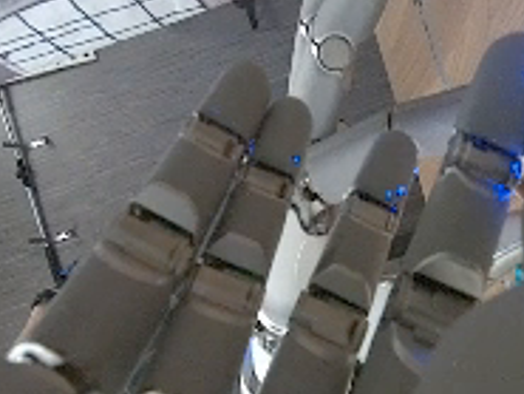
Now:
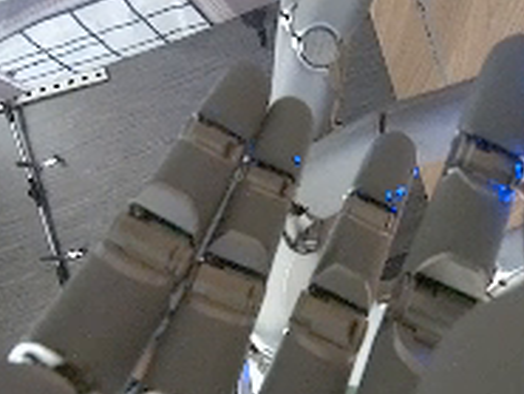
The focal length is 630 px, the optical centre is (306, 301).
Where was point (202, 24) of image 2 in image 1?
[198, 7]
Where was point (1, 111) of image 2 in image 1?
out of view
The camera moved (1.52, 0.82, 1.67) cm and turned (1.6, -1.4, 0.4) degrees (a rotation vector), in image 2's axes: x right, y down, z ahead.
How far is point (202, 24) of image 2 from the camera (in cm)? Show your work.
In image 1: (198, 7)
Lens distortion: small, but non-square pixels can throw off triangulation
Depth: about 102.7 cm
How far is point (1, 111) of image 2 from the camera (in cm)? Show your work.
In image 1: out of view, so can't triangulate
Depth: about 202.5 cm
